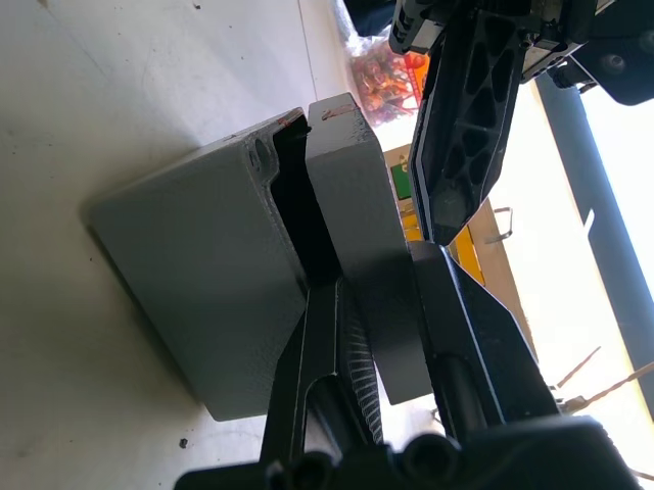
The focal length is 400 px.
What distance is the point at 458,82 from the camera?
0.121 meters

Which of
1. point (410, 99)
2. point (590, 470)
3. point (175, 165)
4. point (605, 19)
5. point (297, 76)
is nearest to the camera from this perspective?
point (590, 470)

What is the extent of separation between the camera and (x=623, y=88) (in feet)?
0.480

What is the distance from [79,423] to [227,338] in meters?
0.034

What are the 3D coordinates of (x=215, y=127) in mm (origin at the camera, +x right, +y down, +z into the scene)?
(-44, -46, 158)

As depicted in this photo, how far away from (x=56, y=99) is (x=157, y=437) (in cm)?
8.1

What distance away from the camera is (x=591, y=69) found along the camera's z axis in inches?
6.07

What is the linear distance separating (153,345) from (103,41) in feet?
0.268

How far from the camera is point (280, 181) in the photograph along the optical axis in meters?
0.095

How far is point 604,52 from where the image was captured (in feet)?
0.472

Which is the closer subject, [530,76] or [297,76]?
[530,76]

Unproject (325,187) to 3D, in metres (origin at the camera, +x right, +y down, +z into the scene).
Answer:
(0.000, -0.011, 0.081)

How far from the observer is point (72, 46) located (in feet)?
0.312

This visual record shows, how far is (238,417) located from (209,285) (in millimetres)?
39

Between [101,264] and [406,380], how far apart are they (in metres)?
0.078

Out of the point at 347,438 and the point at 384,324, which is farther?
the point at 384,324

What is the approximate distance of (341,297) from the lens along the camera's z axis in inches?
3.16

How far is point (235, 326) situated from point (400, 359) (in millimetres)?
41

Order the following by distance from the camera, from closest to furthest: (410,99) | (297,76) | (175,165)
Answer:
(175,165) < (297,76) < (410,99)

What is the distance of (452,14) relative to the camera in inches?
5.07

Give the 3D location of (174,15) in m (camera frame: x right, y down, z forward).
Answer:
(-0.055, -0.082, 0.142)

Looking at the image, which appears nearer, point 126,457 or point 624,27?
point 126,457

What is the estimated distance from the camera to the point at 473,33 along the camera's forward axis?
11.9 centimetres
